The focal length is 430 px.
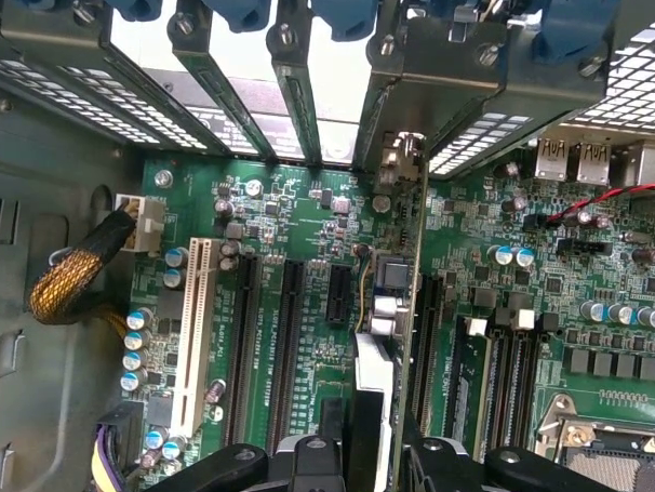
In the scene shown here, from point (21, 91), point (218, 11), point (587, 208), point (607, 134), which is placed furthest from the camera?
point (587, 208)

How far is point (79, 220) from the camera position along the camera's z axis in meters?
0.166

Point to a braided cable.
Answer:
[80, 275]

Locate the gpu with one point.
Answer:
[418,257]

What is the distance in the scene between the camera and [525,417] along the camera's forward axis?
0.622 feet

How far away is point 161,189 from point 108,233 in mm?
60

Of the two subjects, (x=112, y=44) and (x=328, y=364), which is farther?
(x=328, y=364)

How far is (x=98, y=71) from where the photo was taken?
10.2 cm

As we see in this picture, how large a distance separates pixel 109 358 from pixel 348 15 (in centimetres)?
18.1

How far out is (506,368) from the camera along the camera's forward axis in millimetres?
189

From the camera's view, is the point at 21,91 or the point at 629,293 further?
the point at 629,293

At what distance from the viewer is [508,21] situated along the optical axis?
0.083 meters

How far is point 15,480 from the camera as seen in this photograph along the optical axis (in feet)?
0.475

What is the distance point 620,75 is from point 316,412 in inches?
6.74

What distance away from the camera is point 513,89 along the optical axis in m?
0.086

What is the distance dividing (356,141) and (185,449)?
15.8 cm

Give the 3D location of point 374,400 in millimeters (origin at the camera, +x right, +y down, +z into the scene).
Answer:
(12, 40, 108)

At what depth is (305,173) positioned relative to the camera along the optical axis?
0.196m

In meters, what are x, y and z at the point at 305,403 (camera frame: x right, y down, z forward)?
(-0.010, 0.073, 0.195)

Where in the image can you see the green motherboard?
(311,237)
